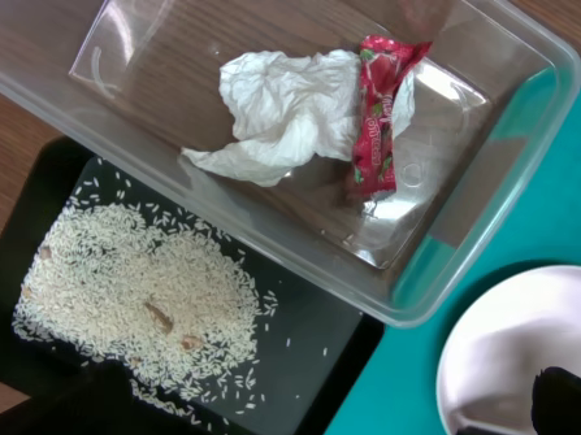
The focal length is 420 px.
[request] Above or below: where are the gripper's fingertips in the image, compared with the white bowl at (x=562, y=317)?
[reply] Below
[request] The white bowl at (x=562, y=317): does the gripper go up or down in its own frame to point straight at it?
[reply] Down
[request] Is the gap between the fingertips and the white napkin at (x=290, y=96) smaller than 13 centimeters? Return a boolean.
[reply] False
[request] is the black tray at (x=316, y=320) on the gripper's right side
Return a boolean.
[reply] False
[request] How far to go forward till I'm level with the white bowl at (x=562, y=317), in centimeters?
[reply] 20.6 centimeters
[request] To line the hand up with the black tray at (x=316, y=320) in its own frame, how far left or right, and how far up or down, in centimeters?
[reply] Left 1.5 centimeters, down 14.0 centimeters
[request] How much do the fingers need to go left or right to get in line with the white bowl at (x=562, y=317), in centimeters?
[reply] Right 18.5 centimeters
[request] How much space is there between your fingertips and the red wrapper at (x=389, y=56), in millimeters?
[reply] 262 millimeters
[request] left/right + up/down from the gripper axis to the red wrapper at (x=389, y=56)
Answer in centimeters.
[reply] Right 3.9 centimeters, up 5.5 centimeters
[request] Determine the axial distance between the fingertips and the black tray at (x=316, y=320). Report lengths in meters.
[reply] 0.206 meters
